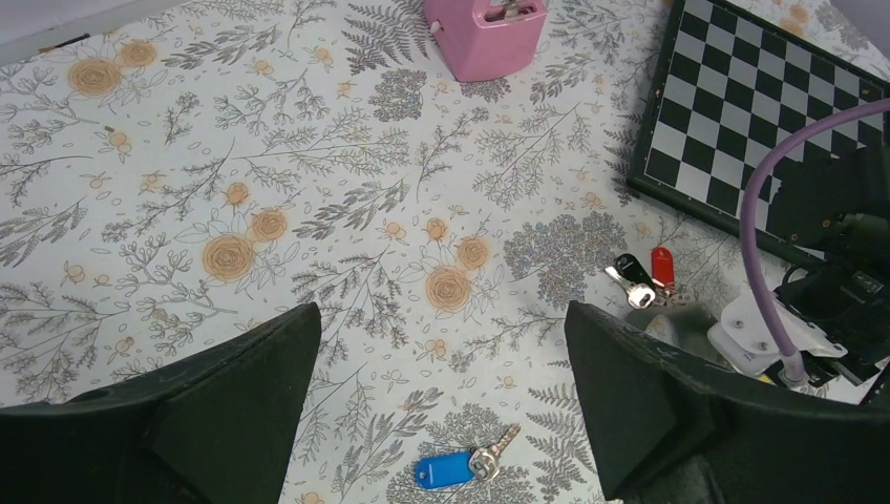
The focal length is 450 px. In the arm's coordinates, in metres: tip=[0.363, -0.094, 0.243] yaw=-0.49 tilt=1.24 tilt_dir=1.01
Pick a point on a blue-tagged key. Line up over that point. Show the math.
Blue-tagged key: pixel (443, 471)
Spot straight below the gripper: (388, 379)
Gap right in the picture ≈ 0.043 m
Gap up in the picture ≈ -0.069 m
Picture right, in the arm's axes = (cos(yaw), sin(yaw)) = (cos(-0.49), sin(-0.49)) = (0.882, -0.471)
Picture up, in the arm's axes = (-sin(yaw), cos(yaw)) = (0.471, 0.882)
Move = gap right × picture right + gap up × picture up = 0.043 × (0.882, -0.471) + (-0.069) × (0.471, 0.882) = (0.005, -0.081) m
Goal = tip + move = (0.363, -0.094) + (0.005, -0.081) = (0.368, -0.175) m
Distance to move = √(0.005² + (-0.081)²) = 0.081 m
Lined up to begin with (within 0.02 m)? 0.081 ≥ 0.02, so no
